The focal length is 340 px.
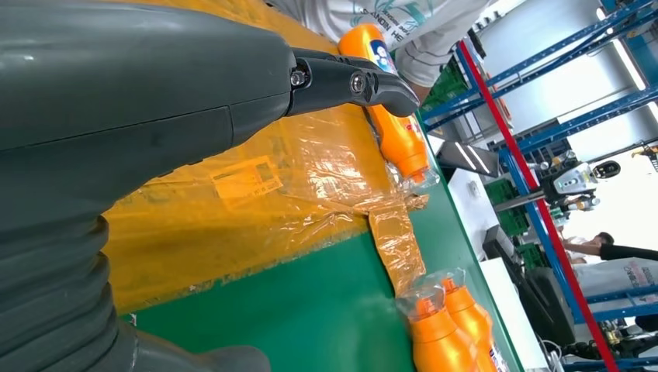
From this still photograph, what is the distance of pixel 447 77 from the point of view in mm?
2701

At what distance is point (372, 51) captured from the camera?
527 millimetres
